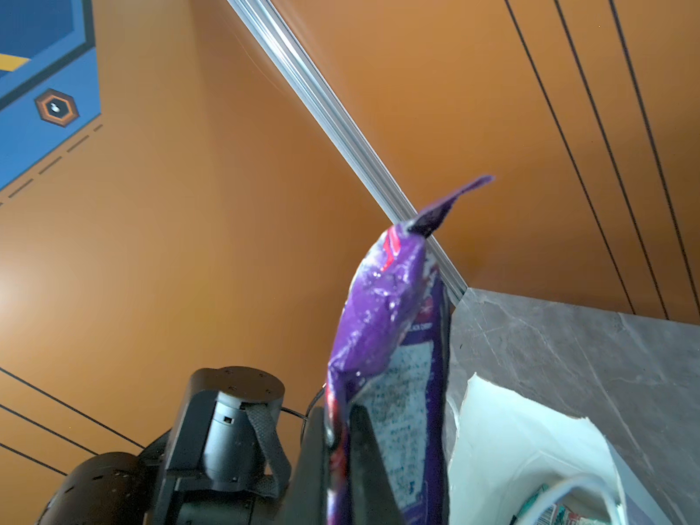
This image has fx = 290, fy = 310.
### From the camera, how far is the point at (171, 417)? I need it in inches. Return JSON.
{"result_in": 19.2}

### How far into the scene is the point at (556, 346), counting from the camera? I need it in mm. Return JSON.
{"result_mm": 550}

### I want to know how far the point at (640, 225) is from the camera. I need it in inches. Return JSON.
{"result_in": 15.5}

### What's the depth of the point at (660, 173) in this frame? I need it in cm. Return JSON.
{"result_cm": 34.1}

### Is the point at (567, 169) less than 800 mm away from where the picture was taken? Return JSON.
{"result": true}

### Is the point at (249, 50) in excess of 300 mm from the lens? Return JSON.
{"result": true}

